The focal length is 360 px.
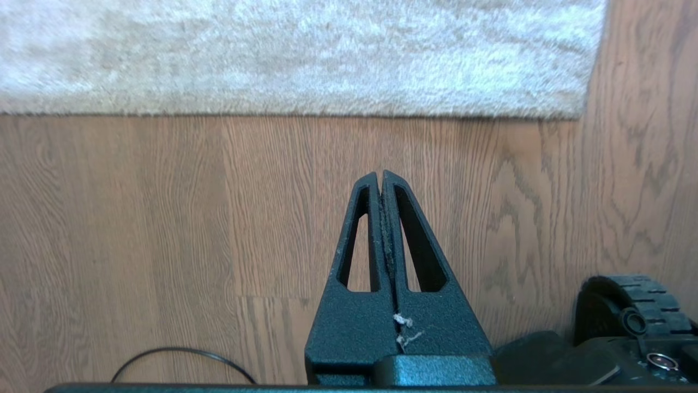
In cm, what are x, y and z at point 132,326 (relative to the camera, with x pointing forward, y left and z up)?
(59.9, 36.8, -21.0)

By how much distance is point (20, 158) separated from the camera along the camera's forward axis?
0.529m

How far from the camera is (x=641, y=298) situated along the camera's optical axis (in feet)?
1.389

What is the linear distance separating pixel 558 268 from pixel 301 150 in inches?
16.54

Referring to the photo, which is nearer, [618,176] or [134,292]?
[618,176]

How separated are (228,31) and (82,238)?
0.402 metres

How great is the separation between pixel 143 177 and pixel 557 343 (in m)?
0.626

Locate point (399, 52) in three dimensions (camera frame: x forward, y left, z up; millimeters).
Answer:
(455, -66, 195)

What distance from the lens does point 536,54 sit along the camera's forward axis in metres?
0.439

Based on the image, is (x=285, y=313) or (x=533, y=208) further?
(x=285, y=313)

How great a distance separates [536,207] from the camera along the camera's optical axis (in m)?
0.505

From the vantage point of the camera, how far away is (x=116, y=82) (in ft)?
1.587

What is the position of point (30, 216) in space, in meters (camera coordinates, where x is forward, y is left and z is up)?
(0.556, 0.502, -0.020)

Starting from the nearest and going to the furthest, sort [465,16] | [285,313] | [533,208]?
[465,16]
[533,208]
[285,313]

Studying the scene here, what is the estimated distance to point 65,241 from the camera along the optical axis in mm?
565

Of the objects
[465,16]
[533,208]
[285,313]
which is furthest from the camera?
[285,313]

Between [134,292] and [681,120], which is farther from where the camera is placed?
[134,292]

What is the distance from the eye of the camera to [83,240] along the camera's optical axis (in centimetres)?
56.3

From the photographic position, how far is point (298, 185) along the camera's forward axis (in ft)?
1.692

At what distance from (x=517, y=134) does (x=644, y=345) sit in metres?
0.279

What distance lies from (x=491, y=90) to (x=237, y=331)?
0.529 meters

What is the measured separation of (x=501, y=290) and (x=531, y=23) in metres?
0.372

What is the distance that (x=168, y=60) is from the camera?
473 millimetres
